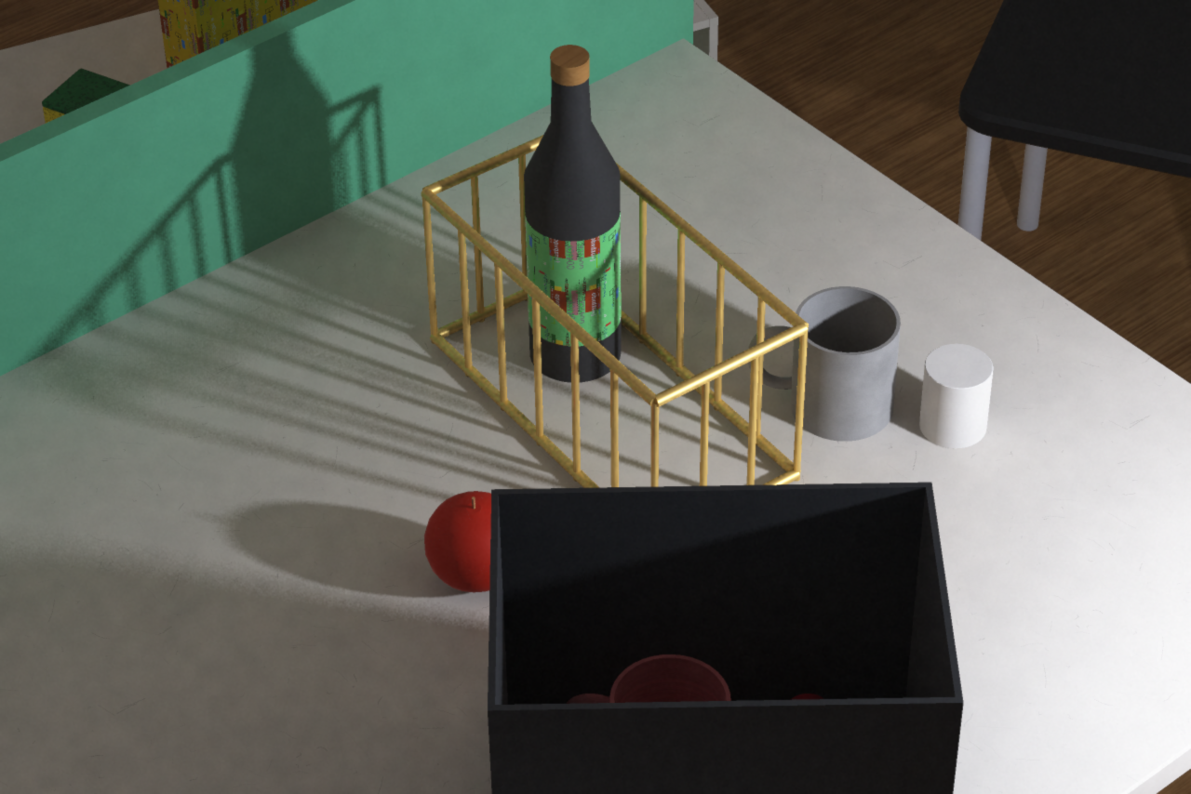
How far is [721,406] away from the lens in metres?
2.337

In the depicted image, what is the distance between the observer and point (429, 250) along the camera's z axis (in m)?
2.344

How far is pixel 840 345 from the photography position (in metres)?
2.357

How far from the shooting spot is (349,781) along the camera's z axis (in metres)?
2.062

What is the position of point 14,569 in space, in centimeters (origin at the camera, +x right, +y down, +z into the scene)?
(-44.7, 13.3, 222.2)

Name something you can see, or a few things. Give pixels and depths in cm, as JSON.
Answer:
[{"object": "mug", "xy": [844, 363], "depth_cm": 226.3}, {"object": "bottle", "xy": [573, 224], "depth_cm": 226.2}]

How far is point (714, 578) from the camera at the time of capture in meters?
2.022

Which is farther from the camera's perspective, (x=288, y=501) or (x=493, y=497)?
(x=288, y=501)

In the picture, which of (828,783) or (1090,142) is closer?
(828,783)

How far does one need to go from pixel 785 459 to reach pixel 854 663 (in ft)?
0.830

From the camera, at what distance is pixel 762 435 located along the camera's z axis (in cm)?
231.2

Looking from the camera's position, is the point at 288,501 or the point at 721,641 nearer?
the point at 721,641

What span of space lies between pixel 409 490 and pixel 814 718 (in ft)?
1.810

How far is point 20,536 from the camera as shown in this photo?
2248 millimetres

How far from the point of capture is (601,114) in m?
2.644

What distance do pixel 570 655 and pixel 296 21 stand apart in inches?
25.18

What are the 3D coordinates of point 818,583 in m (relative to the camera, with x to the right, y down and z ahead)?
(0.156, 0.131, 2.026)

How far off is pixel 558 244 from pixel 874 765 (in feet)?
1.929
